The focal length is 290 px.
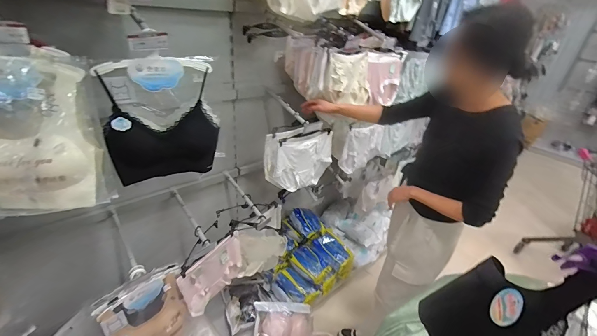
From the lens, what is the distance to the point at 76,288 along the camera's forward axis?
118.9 centimetres

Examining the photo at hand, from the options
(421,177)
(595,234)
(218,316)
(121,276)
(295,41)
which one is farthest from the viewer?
(595,234)

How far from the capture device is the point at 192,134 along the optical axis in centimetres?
89.9

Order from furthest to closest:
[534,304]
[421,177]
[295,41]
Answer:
[421,177], [295,41], [534,304]

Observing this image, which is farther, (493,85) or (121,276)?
(121,276)

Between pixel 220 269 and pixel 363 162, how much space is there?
1.010 meters

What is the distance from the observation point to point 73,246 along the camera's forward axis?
112.1 centimetres

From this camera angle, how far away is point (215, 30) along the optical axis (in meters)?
1.126

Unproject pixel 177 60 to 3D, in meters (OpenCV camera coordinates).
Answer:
(-0.331, -0.293, 0.792)

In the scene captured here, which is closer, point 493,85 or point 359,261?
point 493,85

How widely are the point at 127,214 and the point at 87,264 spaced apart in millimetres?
256

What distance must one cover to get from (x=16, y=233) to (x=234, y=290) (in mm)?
1056

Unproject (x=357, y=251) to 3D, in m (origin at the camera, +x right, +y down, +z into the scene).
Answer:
(0.404, 0.576, 1.997)

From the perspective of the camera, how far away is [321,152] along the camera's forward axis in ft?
4.578

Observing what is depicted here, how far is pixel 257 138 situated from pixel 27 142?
38.23 inches

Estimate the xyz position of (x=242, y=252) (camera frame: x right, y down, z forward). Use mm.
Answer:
(-276, 415, 1424)

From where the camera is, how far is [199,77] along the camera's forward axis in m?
0.874

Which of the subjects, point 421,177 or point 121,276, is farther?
point 121,276

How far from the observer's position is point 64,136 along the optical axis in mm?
629

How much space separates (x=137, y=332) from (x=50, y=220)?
0.498 m

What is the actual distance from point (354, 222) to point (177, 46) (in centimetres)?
162.8

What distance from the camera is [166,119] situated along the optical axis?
34.28 inches

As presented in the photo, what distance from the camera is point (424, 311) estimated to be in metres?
0.441
